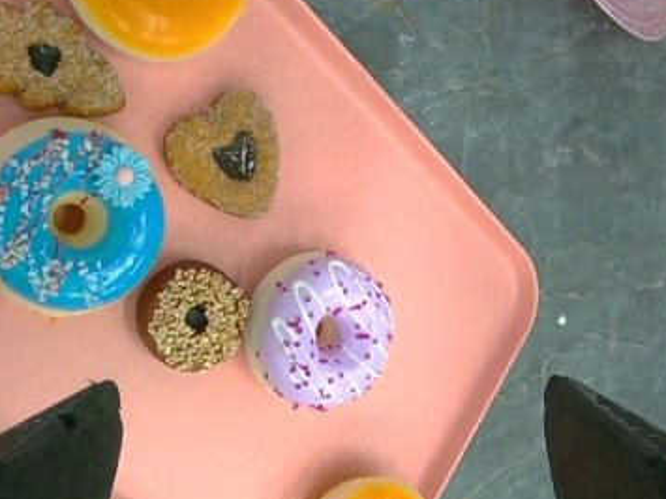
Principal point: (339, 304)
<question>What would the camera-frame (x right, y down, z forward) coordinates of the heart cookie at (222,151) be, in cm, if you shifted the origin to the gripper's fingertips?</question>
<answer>(-4.5, -8.2, 14.8)</answer>
